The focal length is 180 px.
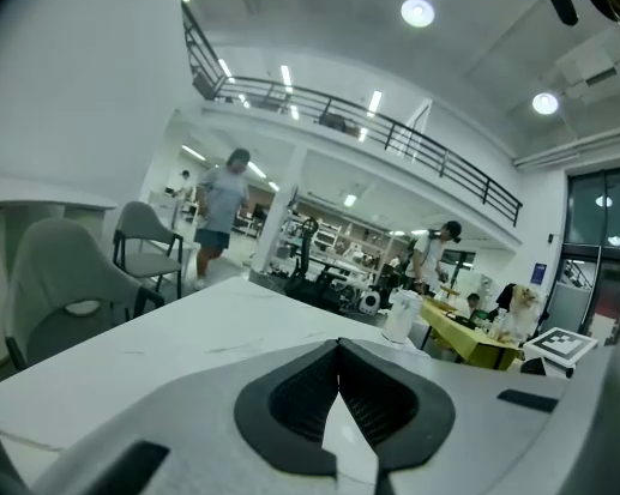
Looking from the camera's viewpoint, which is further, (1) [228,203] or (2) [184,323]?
(1) [228,203]

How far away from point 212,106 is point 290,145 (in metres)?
1.950

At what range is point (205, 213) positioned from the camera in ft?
5.861

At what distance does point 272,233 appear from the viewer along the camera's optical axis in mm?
3050

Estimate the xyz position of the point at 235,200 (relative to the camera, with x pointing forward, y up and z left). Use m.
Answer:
(1.935, 0.516, 0.828)

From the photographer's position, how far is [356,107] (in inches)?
120.49

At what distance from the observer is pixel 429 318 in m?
1.308

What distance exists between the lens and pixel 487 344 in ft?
2.557

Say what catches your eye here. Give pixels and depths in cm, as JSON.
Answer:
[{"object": "table", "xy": [218, 323], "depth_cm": 37.7}]

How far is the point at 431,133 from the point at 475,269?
4.047m

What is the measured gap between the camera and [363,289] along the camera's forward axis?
10.083ft

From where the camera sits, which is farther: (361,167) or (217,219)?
(361,167)

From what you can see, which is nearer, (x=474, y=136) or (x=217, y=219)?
(x=217, y=219)

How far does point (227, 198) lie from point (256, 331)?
1.808 meters

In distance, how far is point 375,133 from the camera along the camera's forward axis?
3229 mm

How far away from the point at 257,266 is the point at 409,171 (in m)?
3.215

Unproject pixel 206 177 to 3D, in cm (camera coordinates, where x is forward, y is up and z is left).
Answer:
(179.3, 74.8, 112.5)

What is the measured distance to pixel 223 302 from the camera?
469 millimetres
